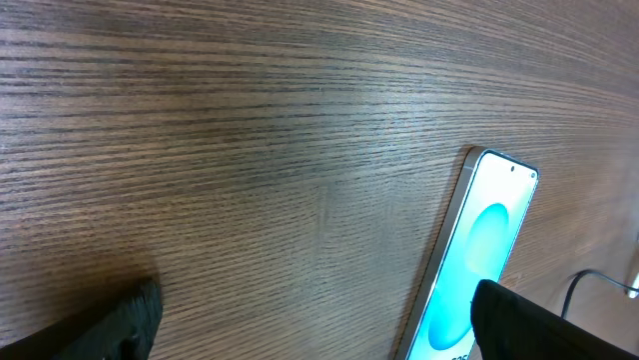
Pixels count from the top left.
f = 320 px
Q: State the lateral offset of the phone with respect to the gripper tips. Answer in a sentence.
A: The horizontal offset in the image from the tool tip to the phone is 9.7 centimeters right.
Q: Tell me how much farther the gripper must advance to line up with the phone. Answer in a sentence.
A: Along the tool axis, the phone sits beyond the tool tip by 8.6 centimeters.
